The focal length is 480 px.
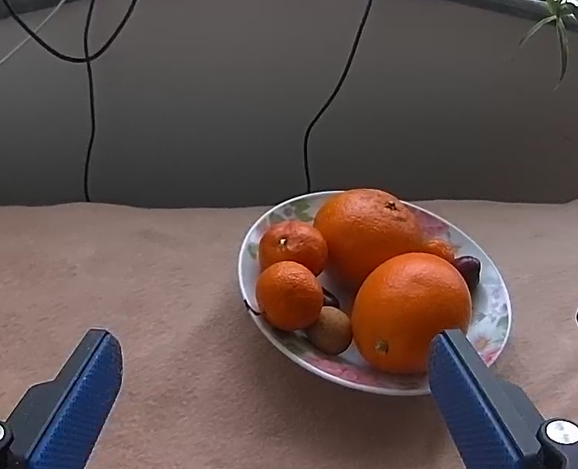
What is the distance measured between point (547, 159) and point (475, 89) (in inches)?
7.87

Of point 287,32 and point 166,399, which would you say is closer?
point 166,399

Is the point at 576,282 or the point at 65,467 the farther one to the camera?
the point at 576,282

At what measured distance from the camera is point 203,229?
0.35 metres

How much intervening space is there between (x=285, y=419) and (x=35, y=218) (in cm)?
23.5

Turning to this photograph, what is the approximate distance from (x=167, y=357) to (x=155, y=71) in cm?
28.7

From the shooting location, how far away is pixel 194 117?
467 mm

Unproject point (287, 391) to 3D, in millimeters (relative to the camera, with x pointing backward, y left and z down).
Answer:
(-257, 0, 87)

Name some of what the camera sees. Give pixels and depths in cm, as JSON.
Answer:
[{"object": "floral plate", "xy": [491, 313], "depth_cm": 29.1}]

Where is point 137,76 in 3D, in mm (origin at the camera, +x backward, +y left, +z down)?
(-426, 145, -150)

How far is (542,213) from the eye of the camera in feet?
1.48

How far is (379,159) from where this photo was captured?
0.56 metres

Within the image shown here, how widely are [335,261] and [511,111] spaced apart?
411mm

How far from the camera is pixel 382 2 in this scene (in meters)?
0.44

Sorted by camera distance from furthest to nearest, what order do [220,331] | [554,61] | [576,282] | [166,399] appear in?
[554,61]
[576,282]
[220,331]
[166,399]

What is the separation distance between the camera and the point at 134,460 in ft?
0.68

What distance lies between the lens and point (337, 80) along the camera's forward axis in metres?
0.48

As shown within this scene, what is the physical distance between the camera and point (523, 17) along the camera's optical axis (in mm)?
482
